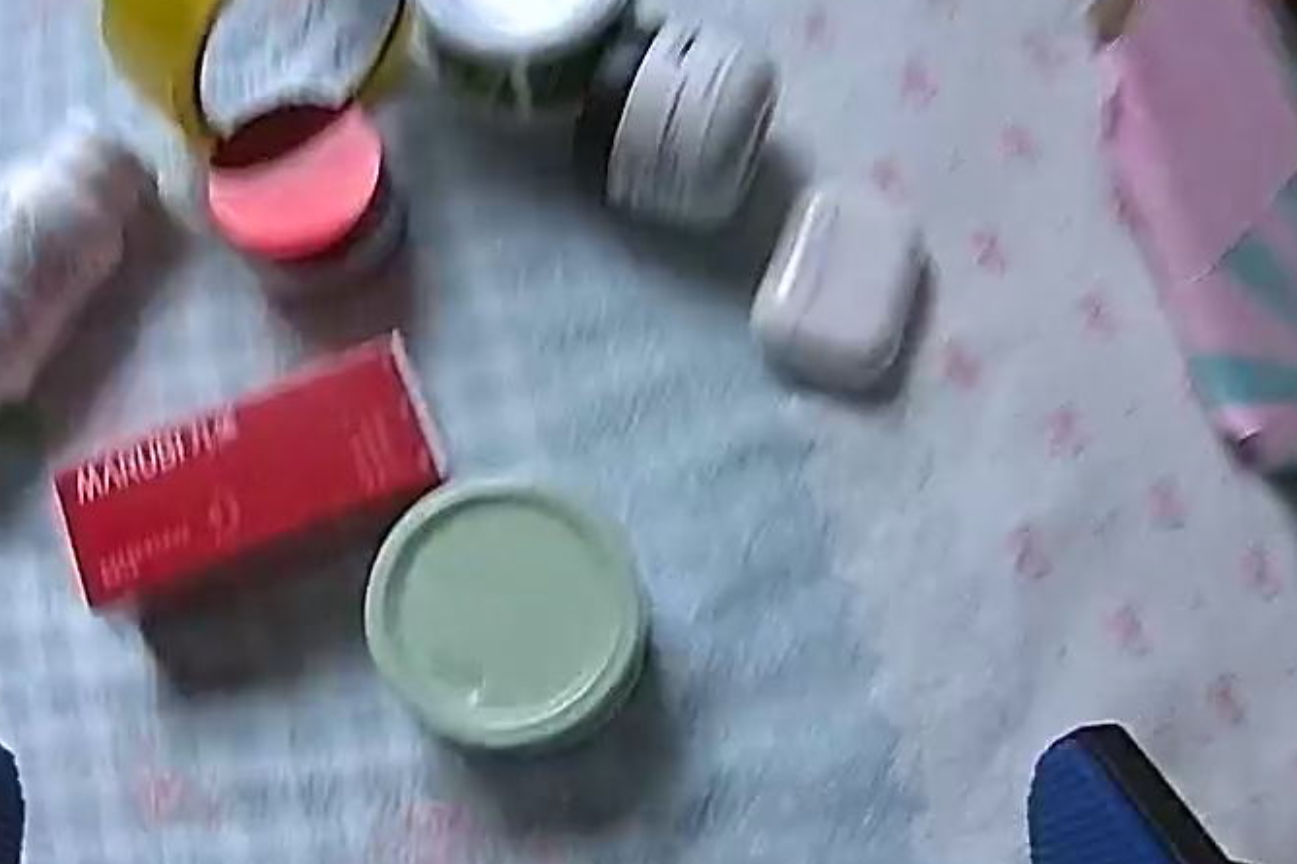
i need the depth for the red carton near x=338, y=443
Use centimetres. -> It's 31.6 cm away.
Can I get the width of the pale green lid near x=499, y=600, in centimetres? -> 7.2 cm, roughly.
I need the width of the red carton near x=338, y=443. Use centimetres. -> About 4.1 cm.
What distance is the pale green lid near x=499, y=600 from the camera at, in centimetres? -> Around 30.3 cm.
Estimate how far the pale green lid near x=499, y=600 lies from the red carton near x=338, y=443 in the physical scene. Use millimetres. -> It comes to 60 mm.
